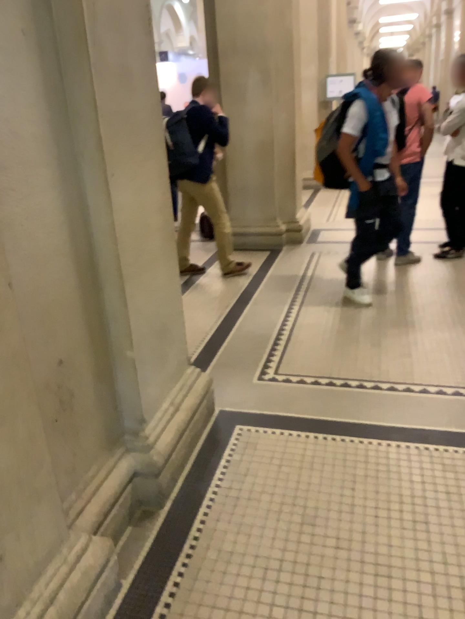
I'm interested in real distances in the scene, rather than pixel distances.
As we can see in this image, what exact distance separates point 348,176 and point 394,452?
206 cm

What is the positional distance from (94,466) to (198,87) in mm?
3575

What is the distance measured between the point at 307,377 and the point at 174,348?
3.07 feet

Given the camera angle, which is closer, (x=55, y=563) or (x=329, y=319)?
(x=55, y=563)

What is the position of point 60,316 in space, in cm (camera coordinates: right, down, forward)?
(-54, 3, 163)

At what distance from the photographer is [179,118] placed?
4258mm

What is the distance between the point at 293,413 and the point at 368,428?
372 millimetres

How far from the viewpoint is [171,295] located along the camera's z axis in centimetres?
230

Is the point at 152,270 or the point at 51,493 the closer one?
the point at 51,493

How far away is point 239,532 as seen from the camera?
190 cm

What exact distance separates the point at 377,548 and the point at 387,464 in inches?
18.7

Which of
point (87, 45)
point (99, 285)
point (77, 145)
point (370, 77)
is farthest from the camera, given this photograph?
point (370, 77)

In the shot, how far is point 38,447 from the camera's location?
1.38 metres

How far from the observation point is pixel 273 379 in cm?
295

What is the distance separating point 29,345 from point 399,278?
360 cm

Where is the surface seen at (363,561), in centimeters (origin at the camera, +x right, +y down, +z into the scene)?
(44, 86, 176)

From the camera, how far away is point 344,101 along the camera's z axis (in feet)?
11.6

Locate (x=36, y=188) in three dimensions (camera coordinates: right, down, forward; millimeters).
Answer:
(-563, -341, 1489)

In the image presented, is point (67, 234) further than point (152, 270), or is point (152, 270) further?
point (152, 270)

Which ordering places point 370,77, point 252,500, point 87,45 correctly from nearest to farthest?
1. point 87,45
2. point 252,500
3. point 370,77

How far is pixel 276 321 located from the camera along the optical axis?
3.72 m

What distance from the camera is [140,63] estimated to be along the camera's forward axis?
1.91 m

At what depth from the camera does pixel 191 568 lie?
177 cm
